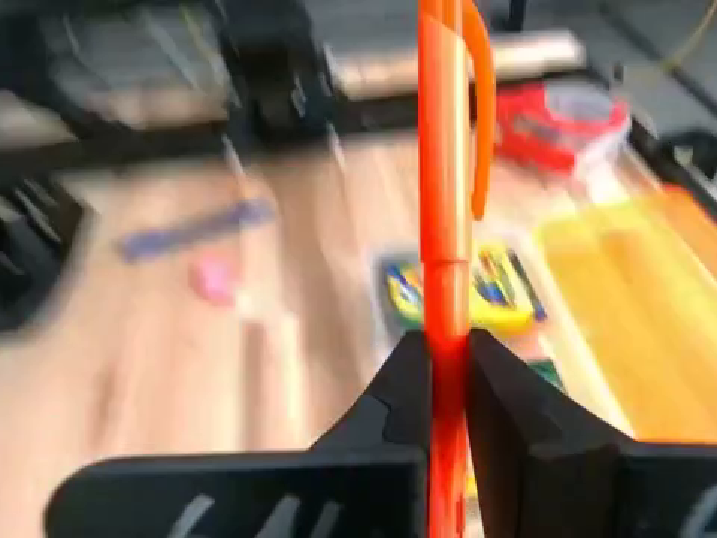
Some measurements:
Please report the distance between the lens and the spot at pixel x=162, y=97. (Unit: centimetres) About 61.5 cm
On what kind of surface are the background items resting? They are resting on a light wood-coloured surface.
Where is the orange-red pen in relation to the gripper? Between the gripper's black jaws
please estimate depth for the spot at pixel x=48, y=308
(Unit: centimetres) About 41.9 cm
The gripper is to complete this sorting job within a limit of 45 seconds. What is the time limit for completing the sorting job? The time limit is 45 seconds.
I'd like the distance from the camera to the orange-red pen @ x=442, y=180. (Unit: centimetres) About 9.2 cm
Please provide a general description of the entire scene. A black gripper holds an orange-red pen upright in the foreground. Behind it, out of focus, are a small container of colourful items, a flat orange object, a red object and a small pink object. Dark equipment is visible toward the back and at the left edge.
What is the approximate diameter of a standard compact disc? About 12 centimetres
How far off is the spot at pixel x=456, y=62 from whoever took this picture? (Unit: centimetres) About 9.0 cm
